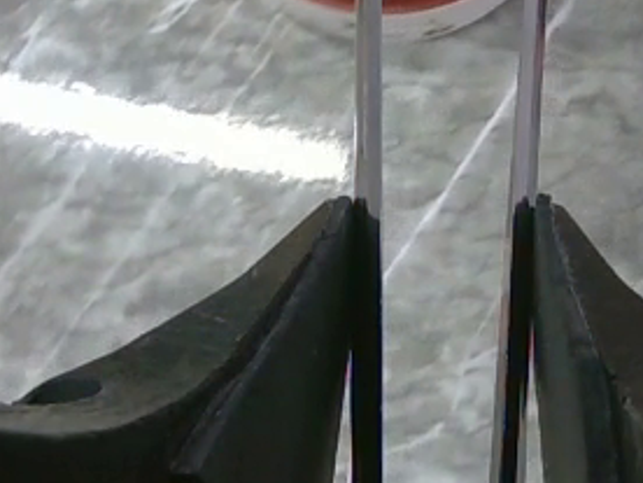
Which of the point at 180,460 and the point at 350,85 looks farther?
the point at 350,85

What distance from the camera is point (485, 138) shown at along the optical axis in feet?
0.966

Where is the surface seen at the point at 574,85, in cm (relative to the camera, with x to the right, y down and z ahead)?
(8.3, -5.1, 29.1)

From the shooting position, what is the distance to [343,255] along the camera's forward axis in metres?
0.138

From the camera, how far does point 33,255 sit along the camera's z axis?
314 millimetres

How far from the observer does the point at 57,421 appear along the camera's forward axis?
0.068 meters

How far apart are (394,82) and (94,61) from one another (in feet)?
0.330

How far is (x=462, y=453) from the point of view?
11.43 inches

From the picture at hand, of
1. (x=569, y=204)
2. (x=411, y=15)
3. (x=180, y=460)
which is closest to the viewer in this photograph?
(x=180, y=460)

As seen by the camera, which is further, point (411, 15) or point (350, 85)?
point (350, 85)

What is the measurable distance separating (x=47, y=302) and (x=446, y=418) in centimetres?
13.1

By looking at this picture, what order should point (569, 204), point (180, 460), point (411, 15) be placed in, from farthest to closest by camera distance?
point (569, 204) → point (411, 15) → point (180, 460)

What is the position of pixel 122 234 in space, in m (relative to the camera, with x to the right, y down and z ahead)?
(-0.063, -0.003, 0.311)

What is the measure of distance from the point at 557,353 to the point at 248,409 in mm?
38

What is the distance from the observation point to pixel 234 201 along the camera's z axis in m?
0.306

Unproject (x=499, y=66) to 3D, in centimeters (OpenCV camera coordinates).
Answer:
(5.9, -5.7, 29.5)

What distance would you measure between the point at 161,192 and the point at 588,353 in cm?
23.8

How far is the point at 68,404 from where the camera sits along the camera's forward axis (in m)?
0.076

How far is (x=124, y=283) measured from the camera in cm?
30.9

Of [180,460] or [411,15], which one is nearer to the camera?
[180,460]

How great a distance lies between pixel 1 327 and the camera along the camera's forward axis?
315mm

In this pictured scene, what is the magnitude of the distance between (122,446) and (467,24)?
9.80 inches

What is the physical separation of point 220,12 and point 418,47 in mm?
68
